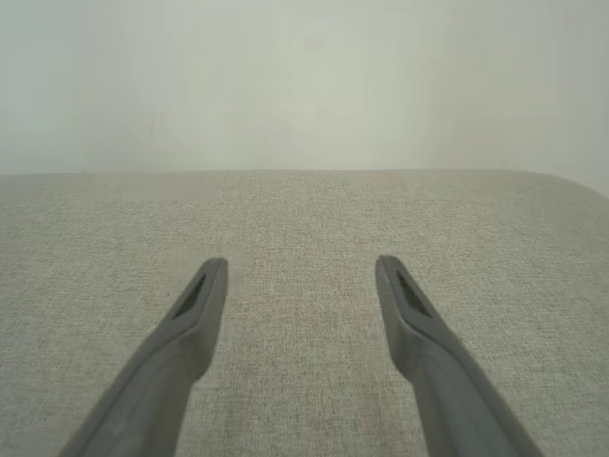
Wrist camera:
Operator: How much distance separates the camera from pixel (x=422, y=28)? Use millimetres.
Robot: It's roughly 467 mm from the lens.
Operator: Does pixel (x=440, y=434) or pixel (x=57, y=245) sit farther from the camera?
Robot: Pixel (x=57, y=245), I'd say.
Operator: camera to pixel (x=176, y=59) distance pls
Use millimetres.
Robot: Roughly 482 mm.
Operator: How far back is pixel (x=116, y=130) relative to pixel (x=212, y=222), as seen by the camera? Use millimetres.
Robot: 268 mm farther.
Operator: Quick one: depth of pixel (x=513, y=385)? Use millimetres.
Robot: 145 mm.
Operator: Measure the straight-line distance from pixel (x=513, y=385) to pixel (x=116, y=130). Use millimetres.
Robot: That's roughly 548 mm.
